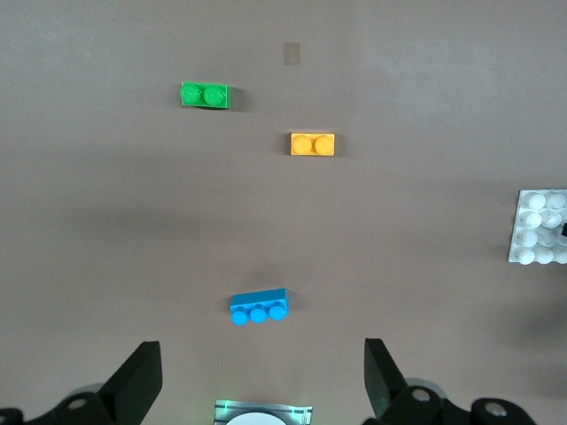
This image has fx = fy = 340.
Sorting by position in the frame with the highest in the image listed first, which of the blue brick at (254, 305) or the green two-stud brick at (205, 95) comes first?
the green two-stud brick

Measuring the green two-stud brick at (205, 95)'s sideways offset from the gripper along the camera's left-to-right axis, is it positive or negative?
negative

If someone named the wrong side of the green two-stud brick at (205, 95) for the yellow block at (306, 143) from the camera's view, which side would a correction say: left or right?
right

